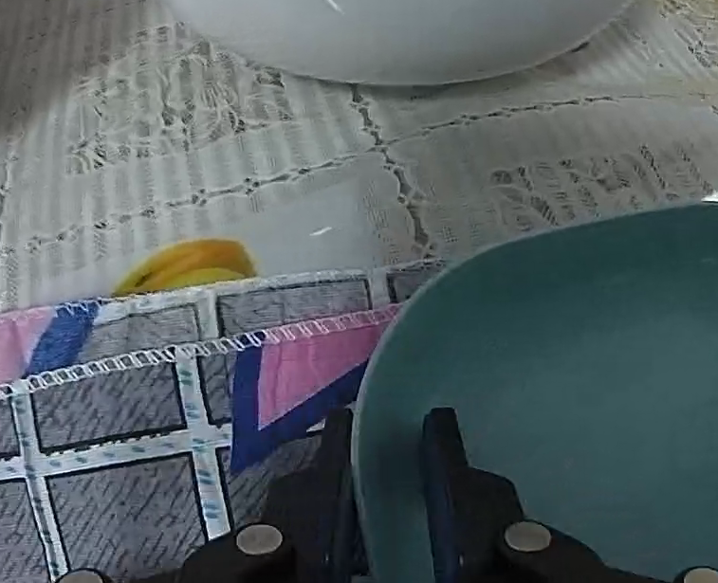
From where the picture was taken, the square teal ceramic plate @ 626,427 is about 13.1 cm away.
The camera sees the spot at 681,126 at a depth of 17.2 cm.
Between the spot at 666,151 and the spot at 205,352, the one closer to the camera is the spot at 205,352.
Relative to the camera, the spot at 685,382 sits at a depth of 13.5 cm.
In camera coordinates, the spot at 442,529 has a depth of 8.3 cm.
